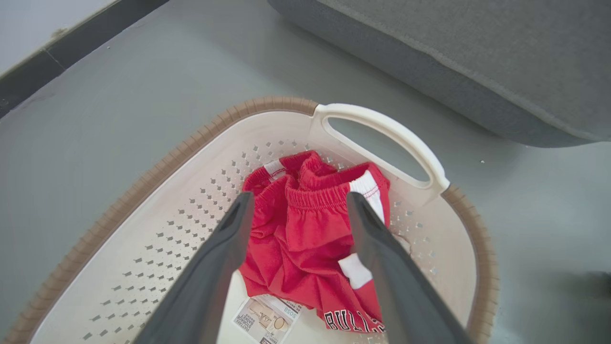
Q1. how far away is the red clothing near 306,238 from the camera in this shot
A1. About 8.1 inches

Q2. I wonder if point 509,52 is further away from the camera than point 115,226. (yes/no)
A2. Yes

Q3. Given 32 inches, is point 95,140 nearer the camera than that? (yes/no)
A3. Yes

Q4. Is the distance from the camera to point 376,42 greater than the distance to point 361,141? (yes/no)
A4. No

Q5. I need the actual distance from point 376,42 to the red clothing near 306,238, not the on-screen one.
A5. About 11.1 inches

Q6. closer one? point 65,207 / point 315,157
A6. Point 315,157

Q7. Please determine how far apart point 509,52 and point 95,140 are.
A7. About 21.5 inches

